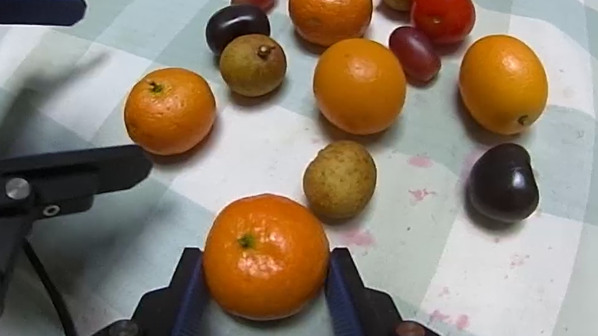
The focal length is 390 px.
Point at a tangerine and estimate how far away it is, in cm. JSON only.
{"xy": [170, 107], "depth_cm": 14.3}
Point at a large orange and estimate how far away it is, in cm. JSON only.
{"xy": [265, 248], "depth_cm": 10.8}
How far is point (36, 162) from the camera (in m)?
0.097
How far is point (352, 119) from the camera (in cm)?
13.5
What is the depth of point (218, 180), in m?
0.155
